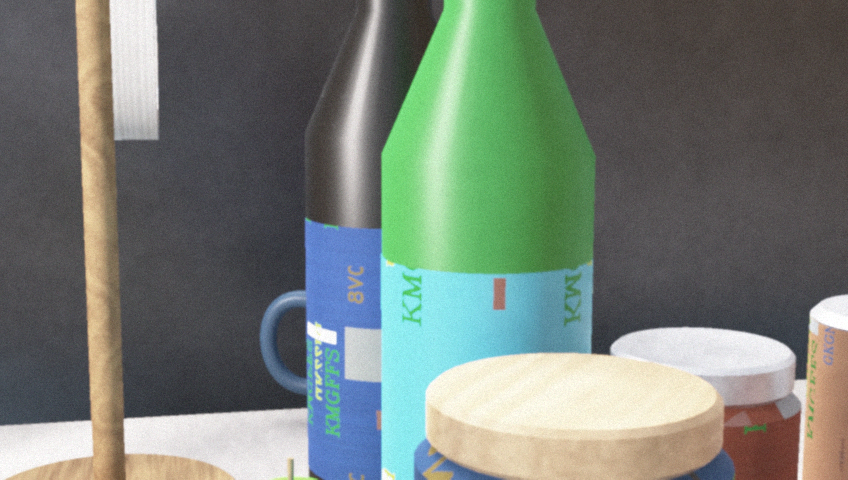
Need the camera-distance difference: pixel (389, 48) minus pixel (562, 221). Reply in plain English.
The depth of pixel (389, 48) exceeds that of pixel (562, 221) by 0.093 metres.
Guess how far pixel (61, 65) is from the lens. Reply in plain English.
The range from the camera to pixel (61, 65) is 0.876 metres.
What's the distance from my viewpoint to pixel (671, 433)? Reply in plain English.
Looking through the camera, pixel (671, 433) is about 0.337 metres away.
